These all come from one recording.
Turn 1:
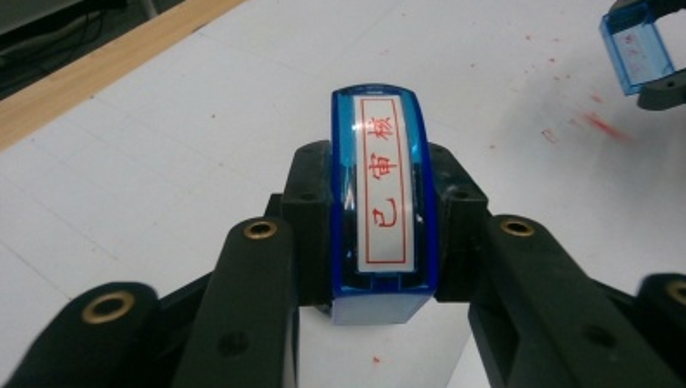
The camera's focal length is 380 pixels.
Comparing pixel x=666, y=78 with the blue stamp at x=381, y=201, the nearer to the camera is the blue stamp at x=381, y=201.
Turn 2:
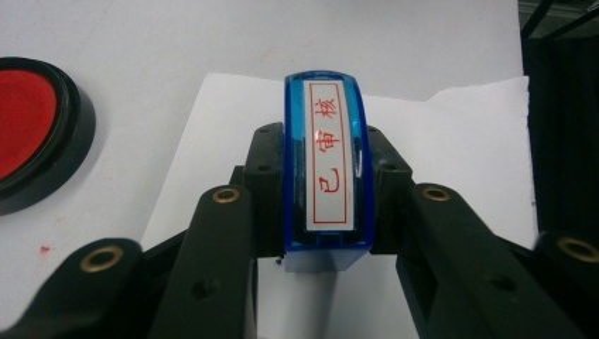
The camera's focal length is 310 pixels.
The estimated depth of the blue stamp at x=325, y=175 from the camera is 9 cm.
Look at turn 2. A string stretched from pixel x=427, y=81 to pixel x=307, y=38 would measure 6 cm.
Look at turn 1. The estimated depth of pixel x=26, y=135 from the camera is 31 cm.
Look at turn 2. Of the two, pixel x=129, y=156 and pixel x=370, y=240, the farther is pixel x=129, y=156.
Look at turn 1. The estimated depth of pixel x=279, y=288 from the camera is 6 cm.
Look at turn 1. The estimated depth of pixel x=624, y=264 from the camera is 21 cm.
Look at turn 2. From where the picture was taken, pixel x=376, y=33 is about 15 cm away.
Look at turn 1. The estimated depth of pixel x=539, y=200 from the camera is 24 cm.
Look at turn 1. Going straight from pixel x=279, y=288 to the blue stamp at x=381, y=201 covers 4 cm.
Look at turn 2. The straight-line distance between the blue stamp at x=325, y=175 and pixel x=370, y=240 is 2 cm.
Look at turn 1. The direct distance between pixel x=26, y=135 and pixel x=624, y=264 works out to 44 cm.
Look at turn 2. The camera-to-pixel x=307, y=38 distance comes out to 15 cm.
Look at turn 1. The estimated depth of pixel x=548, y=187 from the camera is 25 cm.
